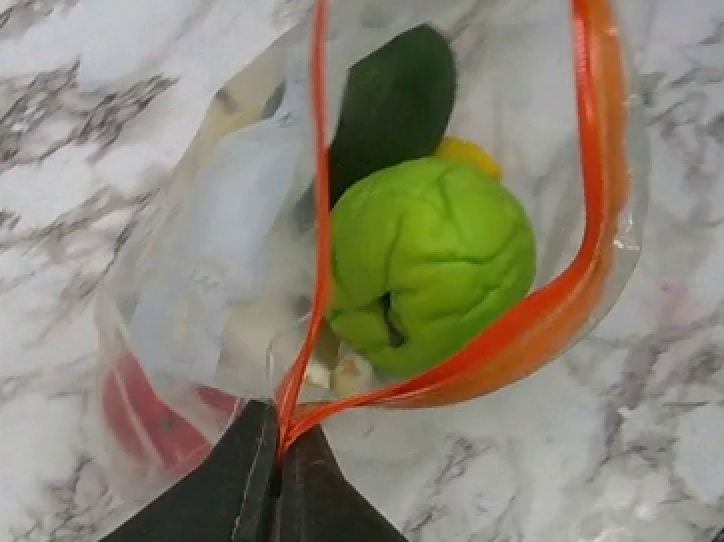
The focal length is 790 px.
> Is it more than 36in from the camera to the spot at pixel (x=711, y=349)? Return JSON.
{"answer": false}
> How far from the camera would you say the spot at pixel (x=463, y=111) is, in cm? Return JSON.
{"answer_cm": 48}
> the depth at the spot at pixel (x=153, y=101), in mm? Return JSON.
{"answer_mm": 447}
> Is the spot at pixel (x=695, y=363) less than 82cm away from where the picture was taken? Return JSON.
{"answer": true}
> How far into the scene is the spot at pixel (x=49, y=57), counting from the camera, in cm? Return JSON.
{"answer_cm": 45}
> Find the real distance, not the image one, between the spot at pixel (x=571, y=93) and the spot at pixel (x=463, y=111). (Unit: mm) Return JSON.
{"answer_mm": 74}
